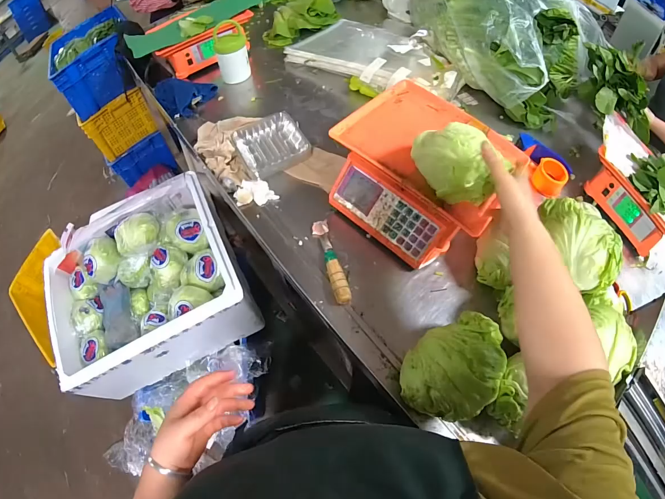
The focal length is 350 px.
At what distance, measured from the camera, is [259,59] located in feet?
3.031

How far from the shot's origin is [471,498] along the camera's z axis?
0.623ft

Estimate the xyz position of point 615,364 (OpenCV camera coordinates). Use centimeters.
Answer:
(38.1, 14.3, 33.0)

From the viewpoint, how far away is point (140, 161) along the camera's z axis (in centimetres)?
151.3

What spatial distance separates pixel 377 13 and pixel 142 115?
3.640 feet

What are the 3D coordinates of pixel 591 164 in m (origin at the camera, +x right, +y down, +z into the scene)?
(0.690, -0.247, 0.722)

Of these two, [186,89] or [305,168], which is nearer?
[305,168]

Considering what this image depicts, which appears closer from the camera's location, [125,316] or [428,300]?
[428,300]

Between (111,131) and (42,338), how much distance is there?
3.352ft

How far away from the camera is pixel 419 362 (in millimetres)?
437

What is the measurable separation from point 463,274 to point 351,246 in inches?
8.07

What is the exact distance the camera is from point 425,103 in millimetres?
618

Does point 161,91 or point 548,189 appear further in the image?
point 161,91

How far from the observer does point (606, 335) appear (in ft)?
1.126

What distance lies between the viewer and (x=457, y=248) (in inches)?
23.52

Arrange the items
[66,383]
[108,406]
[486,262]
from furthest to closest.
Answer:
[108,406] → [66,383] → [486,262]

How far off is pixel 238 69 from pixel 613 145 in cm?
95.9

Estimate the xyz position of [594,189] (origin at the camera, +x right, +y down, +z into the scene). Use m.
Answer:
(0.613, -0.159, 0.639)

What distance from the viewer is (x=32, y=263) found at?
1.143 meters

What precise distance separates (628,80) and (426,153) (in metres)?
0.705

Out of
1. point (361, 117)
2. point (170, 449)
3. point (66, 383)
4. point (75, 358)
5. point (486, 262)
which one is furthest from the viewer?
point (75, 358)

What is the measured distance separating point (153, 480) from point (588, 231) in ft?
2.171

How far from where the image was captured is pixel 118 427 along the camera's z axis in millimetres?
1213
